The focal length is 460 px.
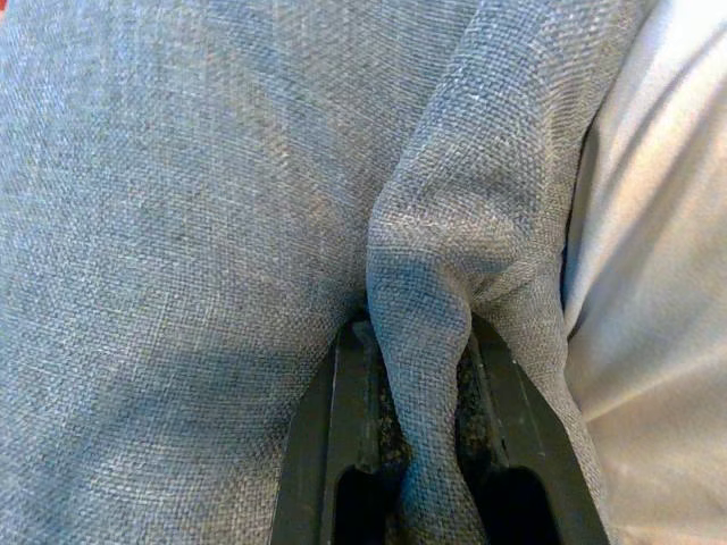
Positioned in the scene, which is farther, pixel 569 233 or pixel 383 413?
pixel 569 233

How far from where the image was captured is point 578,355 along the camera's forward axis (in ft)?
0.380

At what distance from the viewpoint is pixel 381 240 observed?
0.244 feet

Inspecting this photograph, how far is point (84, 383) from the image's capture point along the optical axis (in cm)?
8.2

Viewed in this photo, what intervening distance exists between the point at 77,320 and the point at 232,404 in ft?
0.104

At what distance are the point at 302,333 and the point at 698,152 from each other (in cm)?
9.1

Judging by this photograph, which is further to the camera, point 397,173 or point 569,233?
point 569,233

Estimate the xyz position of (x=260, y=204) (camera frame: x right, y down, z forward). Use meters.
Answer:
(-0.019, -0.011, 0.083)

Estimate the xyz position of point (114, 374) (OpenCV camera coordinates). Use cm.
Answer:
(-4.4, 1.9, 8.1)

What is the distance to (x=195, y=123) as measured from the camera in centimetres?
8.2

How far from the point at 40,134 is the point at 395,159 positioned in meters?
0.069

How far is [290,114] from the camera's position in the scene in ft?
0.272

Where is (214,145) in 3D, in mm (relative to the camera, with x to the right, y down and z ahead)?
(-27, -22, 82)

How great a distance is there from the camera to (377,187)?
87 mm

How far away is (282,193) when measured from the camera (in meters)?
0.084

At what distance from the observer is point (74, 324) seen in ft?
0.271

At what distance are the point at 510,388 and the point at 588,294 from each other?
0.050 m

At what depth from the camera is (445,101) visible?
0.074m

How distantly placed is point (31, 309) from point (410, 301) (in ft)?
0.228

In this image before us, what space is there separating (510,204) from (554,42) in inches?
1.00
